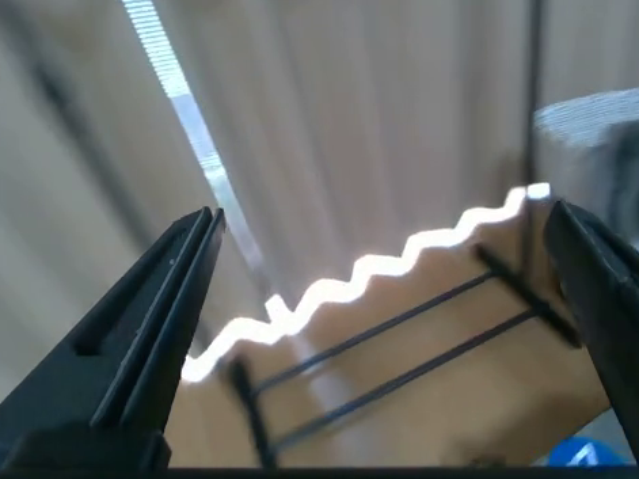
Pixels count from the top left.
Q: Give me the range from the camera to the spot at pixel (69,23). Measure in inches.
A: about 28.4 inches
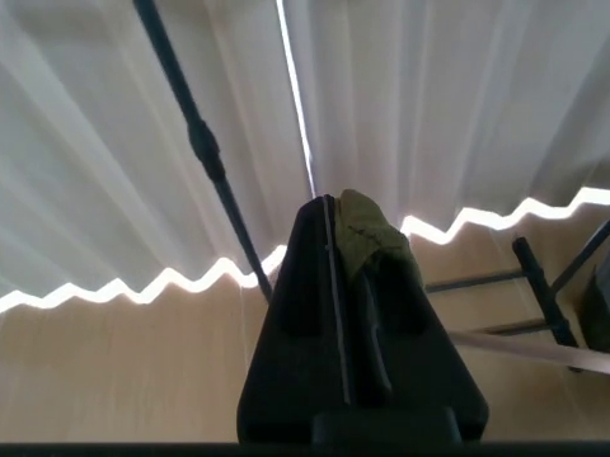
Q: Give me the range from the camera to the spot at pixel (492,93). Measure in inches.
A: about 33.2 inches
